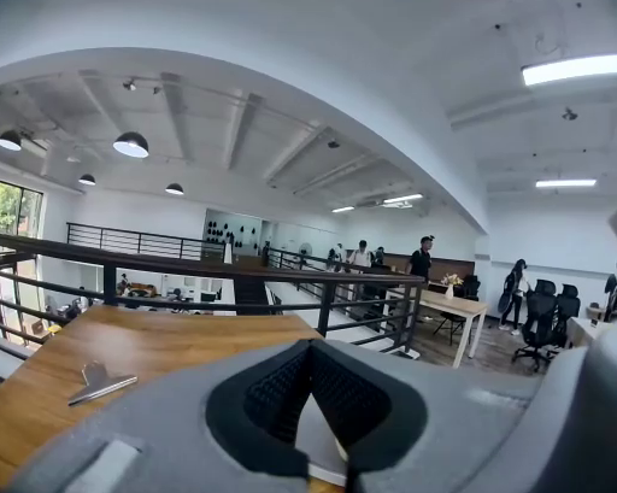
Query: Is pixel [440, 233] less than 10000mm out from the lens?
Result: yes
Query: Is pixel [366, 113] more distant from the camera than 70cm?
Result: yes
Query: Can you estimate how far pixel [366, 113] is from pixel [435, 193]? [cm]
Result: 166.7cm
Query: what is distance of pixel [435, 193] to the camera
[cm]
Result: 226.9cm
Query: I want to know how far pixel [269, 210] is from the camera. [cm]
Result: 696.9cm
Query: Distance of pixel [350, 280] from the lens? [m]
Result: 1.366m
